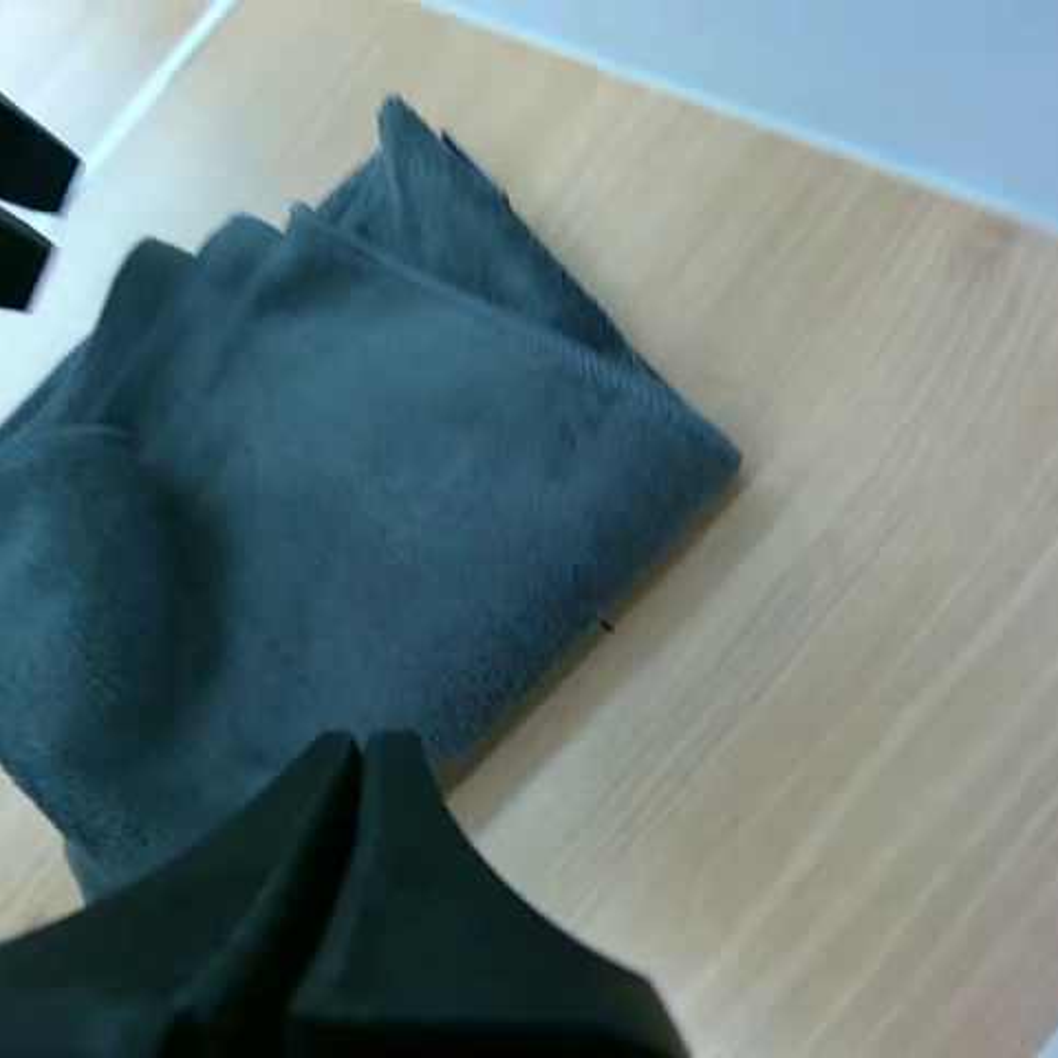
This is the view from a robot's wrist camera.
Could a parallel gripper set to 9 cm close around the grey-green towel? No
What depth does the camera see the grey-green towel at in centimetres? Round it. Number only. 24
